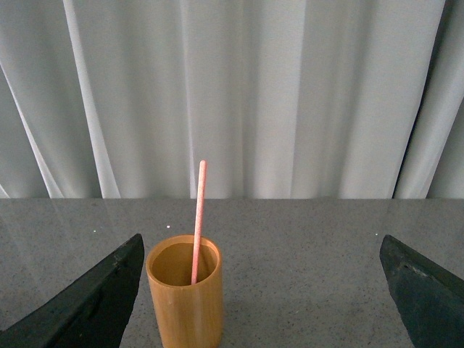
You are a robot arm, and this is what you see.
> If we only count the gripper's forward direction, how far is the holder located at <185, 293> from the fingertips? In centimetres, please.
10.9 centimetres ahead.
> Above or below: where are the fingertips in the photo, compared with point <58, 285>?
In the photo, the fingertips are above point <58, 285>.
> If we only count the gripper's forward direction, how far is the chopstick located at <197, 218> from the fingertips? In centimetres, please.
That'd be 18.0 centimetres.
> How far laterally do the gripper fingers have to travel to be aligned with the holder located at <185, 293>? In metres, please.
I'd say 0.054 metres to the left.
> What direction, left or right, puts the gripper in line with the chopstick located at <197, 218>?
Should be left.
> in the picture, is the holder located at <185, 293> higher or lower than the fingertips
In the picture, the holder located at <185, 293> appears lower than the fingertips.
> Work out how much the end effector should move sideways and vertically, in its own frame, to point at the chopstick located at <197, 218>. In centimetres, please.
It's 4.7 centimetres to the left and 13.1 centimetres down in the gripper's frame.
